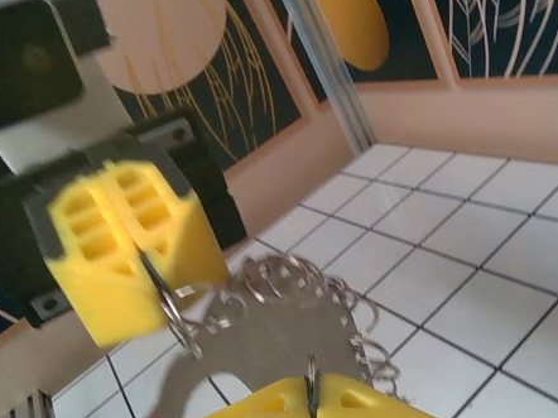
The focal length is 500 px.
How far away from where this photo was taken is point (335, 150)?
98.1cm

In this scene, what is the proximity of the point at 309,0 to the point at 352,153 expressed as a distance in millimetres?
298

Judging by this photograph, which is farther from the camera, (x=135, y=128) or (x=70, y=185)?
(x=135, y=128)

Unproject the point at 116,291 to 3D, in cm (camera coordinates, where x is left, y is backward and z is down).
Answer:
(4.7, -14.7, 2.4)

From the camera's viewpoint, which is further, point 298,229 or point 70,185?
point 298,229

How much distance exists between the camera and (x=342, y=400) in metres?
0.079

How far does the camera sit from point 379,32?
0.795 metres

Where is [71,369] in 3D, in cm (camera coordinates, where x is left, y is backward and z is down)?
(33.6, -81.4, 26.0)

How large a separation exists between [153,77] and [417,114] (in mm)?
436

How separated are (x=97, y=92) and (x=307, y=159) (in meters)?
0.765

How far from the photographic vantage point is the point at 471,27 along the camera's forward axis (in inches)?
25.41

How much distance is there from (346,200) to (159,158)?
65.5cm

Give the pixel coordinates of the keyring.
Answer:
(172, 315)

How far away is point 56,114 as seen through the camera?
0.192m

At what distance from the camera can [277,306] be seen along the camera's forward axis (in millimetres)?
159

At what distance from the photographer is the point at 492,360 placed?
0.442 metres

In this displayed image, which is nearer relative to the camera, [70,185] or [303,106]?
[70,185]

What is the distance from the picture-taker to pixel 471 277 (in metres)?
0.542
